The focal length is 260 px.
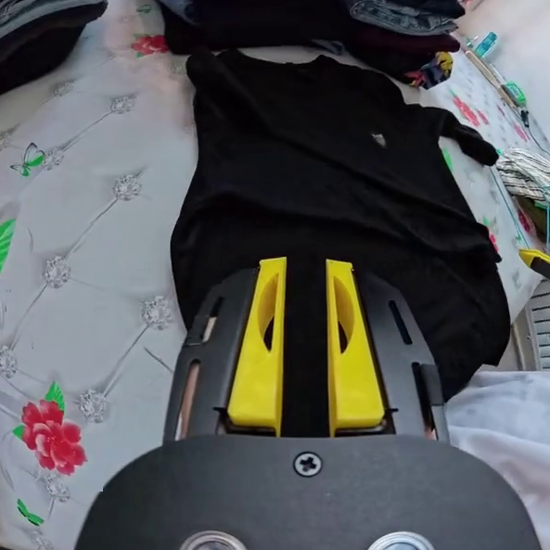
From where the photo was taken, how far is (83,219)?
248mm

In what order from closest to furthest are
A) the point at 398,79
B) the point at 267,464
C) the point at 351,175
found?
the point at 267,464 → the point at 351,175 → the point at 398,79

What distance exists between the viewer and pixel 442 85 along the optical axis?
2.040 ft

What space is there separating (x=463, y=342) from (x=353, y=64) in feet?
2.087

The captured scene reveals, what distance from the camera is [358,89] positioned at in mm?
417

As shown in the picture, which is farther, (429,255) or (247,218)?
(429,255)

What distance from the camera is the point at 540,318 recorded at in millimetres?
1689

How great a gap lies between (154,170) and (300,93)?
0.273 meters

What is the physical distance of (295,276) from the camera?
0.302m

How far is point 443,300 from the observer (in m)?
0.359

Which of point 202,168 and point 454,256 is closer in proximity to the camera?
point 202,168

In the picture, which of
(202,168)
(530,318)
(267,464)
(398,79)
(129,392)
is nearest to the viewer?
(267,464)

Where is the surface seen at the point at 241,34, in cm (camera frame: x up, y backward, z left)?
(41.1, -33.5, 7.6)

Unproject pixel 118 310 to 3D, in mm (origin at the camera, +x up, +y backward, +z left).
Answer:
(-37, -244, 161)

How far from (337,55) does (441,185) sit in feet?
1.278

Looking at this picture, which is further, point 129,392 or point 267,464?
point 129,392

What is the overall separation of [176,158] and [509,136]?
137.4 cm

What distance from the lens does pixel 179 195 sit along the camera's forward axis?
11.36 inches

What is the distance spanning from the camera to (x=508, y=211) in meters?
0.534

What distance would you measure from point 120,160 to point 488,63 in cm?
242.4

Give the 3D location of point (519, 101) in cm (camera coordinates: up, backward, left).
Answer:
(122.6, -102.5, -168.0)

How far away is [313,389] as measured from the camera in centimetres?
27.3

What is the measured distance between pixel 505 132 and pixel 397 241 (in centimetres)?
110.8
